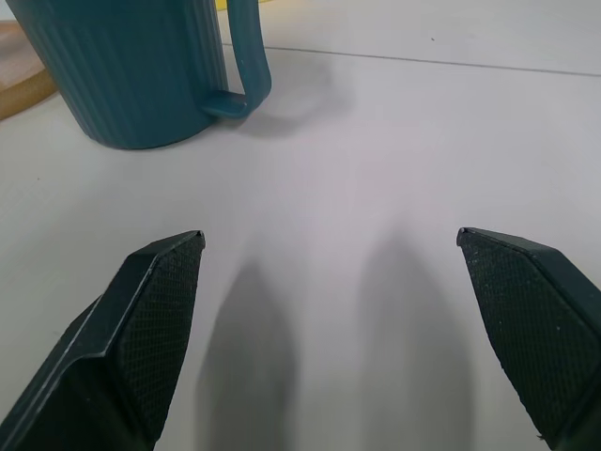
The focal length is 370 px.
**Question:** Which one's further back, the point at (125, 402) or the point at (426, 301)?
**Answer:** the point at (426, 301)

